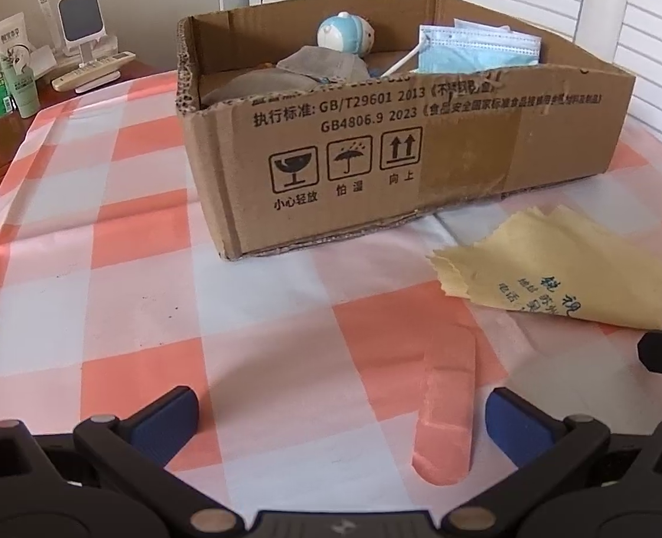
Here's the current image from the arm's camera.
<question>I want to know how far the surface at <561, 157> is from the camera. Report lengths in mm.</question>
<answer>226 millimeters.</answer>
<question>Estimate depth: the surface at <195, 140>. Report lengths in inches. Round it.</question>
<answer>6 inches.</answer>
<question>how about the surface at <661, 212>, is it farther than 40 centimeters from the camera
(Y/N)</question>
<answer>N.</answer>
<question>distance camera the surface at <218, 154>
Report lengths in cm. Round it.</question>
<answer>16 centimeters.</answer>
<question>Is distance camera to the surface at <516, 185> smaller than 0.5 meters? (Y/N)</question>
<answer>Y.</answer>
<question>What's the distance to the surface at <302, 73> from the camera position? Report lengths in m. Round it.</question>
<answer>0.28 meters.</answer>
